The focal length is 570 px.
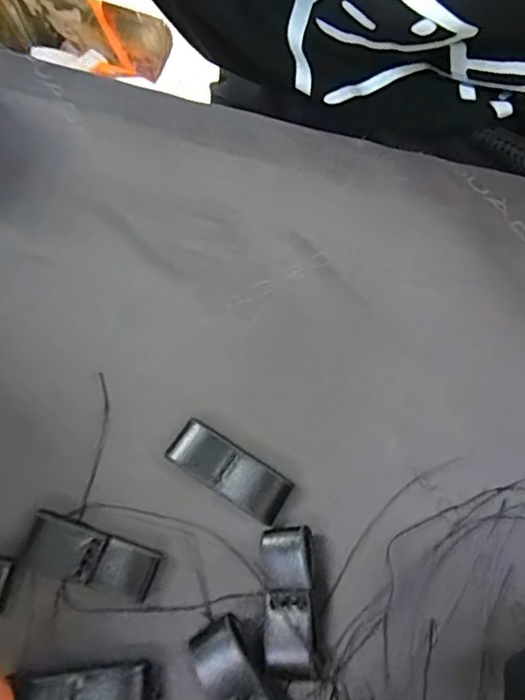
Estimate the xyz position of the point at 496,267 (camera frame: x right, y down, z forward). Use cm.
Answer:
(5.9, -2.1, 13.6)

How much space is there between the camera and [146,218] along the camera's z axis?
149 millimetres

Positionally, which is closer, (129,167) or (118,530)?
(118,530)

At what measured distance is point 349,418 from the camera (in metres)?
0.131

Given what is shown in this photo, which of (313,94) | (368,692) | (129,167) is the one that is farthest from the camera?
(313,94)

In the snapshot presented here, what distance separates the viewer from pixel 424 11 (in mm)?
204

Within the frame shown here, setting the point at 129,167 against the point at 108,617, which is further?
the point at 129,167

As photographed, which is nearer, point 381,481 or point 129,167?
point 381,481

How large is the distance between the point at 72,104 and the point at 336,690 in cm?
16.1

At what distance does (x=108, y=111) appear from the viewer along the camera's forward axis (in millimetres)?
164

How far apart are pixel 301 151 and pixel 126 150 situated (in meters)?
0.047

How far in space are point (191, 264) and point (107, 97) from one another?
60 mm

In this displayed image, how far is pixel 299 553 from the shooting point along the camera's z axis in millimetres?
119

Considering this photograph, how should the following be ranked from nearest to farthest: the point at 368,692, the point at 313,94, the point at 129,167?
the point at 368,692
the point at 129,167
the point at 313,94

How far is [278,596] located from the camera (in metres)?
0.119

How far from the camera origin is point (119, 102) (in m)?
0.165

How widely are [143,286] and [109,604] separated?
72 mm

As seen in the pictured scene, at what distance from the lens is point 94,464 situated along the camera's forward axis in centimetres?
13.5

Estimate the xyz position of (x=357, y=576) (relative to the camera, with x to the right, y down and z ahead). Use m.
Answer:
(0.021, 0.049, 0.121)

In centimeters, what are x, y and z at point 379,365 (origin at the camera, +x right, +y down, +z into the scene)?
(2.8, 0.4, 13.3)

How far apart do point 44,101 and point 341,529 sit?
0.457ft

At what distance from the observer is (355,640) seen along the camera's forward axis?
0.116 meters

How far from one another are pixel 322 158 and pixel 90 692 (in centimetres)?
13.3
